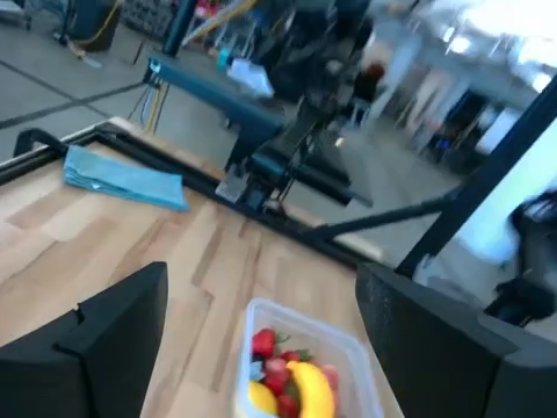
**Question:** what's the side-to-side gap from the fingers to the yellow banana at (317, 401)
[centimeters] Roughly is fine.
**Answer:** 8 centimeters right

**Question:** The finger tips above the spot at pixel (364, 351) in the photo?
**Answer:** Yes

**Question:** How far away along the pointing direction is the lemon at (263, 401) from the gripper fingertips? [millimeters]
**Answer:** Around 207 millimeters

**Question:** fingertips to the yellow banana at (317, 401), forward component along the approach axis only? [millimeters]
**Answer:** Around 206 millimeters

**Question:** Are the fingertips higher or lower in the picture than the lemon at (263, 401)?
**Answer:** Higher

